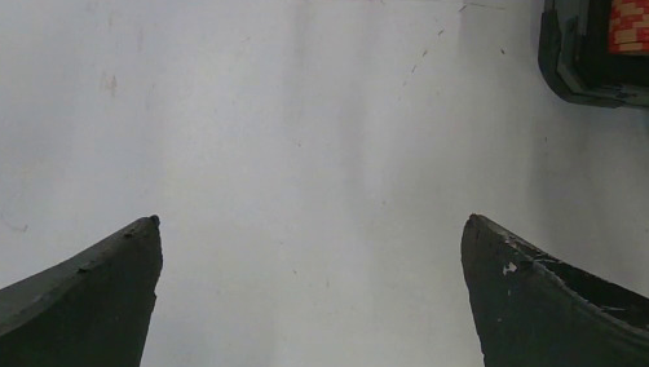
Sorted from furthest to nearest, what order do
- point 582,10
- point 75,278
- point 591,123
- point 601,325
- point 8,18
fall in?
point 591,123 > point 8,18 > point 582,10 > point 75,278 > point 601,325

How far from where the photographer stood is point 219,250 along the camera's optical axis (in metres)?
0.315

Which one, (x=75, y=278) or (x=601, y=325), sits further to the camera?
(x=75, y=278)

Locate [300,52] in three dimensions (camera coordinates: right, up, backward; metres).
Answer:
(-0.014, 0.075, -0.316)

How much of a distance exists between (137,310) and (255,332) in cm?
19.7

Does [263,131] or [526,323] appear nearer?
[526,323]

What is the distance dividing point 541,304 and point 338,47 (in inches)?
9.54

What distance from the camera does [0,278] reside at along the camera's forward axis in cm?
30.6

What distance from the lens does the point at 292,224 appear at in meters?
0.318

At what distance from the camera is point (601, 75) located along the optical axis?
278 millimetres

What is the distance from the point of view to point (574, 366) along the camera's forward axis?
86mm

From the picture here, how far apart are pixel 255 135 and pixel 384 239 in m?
0.095

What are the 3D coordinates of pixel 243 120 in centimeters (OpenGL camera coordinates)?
(-4.6, 3.6, -31.4)

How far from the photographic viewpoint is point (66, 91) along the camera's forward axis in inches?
12.03

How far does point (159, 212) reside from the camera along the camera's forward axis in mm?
312

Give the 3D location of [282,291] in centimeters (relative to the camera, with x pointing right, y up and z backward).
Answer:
(-2.4, -6.1, -31.9)

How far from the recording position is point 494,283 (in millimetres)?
123

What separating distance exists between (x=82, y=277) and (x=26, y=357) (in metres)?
0.020

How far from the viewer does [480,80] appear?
1.065 ft

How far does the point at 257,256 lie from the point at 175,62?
11.9cm

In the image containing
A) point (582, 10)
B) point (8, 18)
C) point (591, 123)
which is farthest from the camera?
point (591, 123)

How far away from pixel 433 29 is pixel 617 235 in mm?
165

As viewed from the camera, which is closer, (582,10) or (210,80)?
(582,10)
